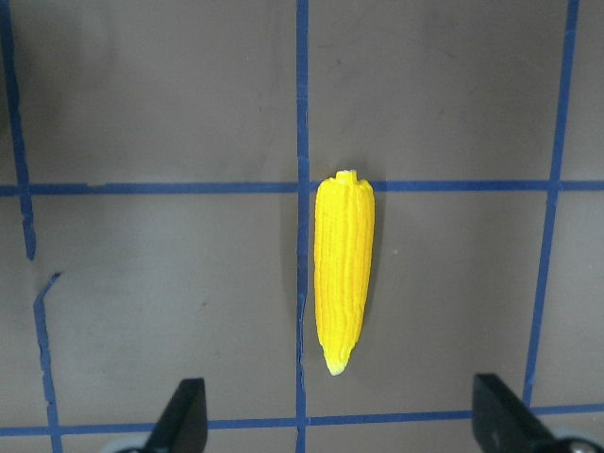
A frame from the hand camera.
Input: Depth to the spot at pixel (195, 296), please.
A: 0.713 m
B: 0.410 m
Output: B: 0.410 m
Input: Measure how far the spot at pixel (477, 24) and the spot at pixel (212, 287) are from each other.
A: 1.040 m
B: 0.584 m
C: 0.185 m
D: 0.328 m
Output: D: 0.328 m
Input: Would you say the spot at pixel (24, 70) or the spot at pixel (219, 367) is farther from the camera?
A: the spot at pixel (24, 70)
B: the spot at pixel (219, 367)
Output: B: the spot at pixel (219, 367)
